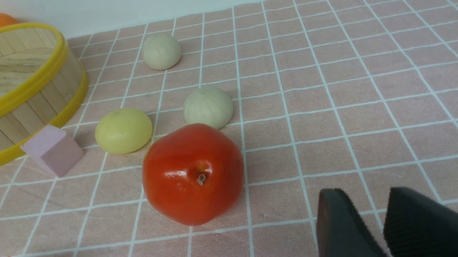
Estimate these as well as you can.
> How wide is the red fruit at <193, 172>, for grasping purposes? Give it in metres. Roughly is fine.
It's about 0.08 metres across.
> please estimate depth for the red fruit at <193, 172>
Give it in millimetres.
221 millimetres.
